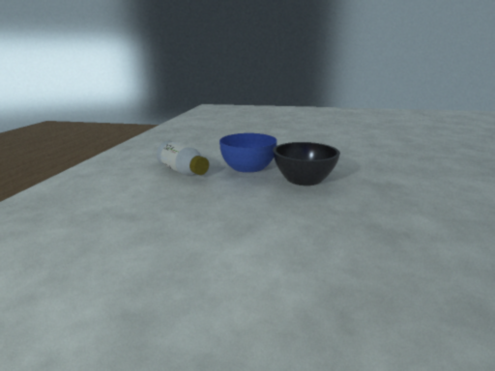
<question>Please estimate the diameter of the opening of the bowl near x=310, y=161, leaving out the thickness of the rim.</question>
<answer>0.095 m.</answer>
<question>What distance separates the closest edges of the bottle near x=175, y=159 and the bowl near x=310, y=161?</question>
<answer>0.105 m.</answer>
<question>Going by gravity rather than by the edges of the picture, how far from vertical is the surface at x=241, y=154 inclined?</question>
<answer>5°.</answer>
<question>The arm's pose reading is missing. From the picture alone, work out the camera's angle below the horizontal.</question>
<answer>23°.</answer>
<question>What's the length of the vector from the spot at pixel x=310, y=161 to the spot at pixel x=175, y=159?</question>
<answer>0.218 m.</answer>
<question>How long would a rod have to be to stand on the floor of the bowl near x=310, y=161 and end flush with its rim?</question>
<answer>0.046 m.</answer>
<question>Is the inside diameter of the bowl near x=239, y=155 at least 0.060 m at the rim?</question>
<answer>Yes.</answer>
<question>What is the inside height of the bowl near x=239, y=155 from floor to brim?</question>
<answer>0.046 m.</answer>
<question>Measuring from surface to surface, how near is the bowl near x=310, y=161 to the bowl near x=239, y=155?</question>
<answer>0.007 m.</answer>
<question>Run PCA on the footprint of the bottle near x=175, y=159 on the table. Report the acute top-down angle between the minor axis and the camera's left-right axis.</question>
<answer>45°.</answer>
